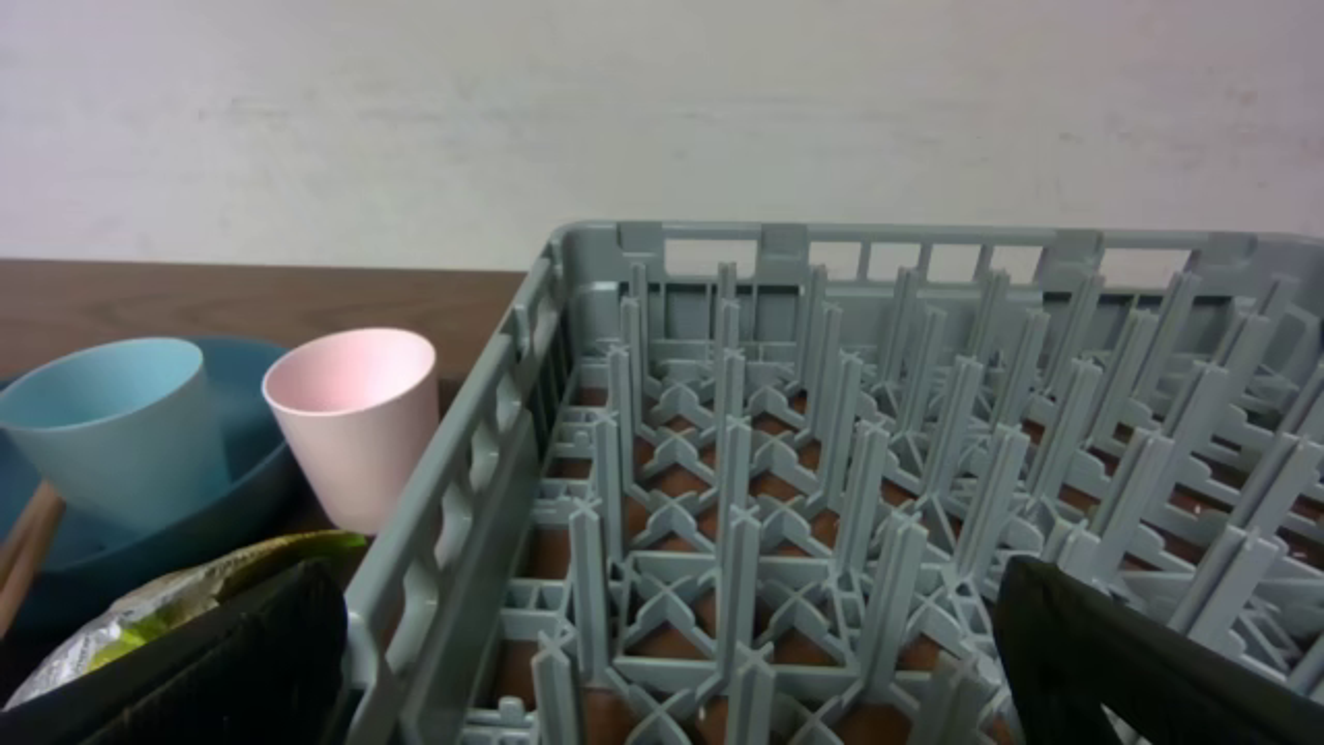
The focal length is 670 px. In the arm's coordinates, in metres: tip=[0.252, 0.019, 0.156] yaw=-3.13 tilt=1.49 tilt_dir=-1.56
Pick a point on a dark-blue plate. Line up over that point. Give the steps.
Dark-blue plate: at (104, 559)
Where the gripper would land: below the image
Offset right in the image ≈ -0.221 m
Offset up in the image ≈ 0.125 m
Image right, in the arm's axes = (cos(yaw), sin(yaw)) = (cos(-3.13), sin(-3.13)) = (-1.000, -0.012)
Image up, in the arm's axes = (-sin(yaw), cos(yaw)) = (0.012, -1.000)
Move = offset right · image right + offset up · image up = -0.221 · (-1.000, -0.012) + 0.125 · (0.012, -1.000) = (0.223, -0.122) m
Target = tip + move = (0.252, 0.019) + (0.223, -0.122) = (0.475, -0.103) m
Length of the move = √(0.223² + (-0.122)²) = 0.254 m
Lined up before moving (within 0.02 m)? 0.254 ≥ 0.02, so no
